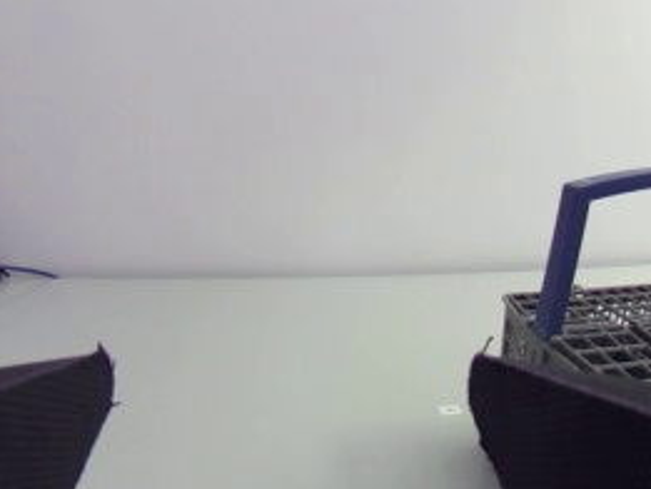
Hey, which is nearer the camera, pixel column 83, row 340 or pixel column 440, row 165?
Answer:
pixel column 83, row 340
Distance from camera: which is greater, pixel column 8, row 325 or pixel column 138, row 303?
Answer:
pixel column 138, row 303
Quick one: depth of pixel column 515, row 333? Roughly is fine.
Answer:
roughly 351 millimeters
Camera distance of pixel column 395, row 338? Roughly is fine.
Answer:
roughly 602 millimeters
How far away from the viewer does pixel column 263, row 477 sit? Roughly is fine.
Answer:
roughly 367 millimeters
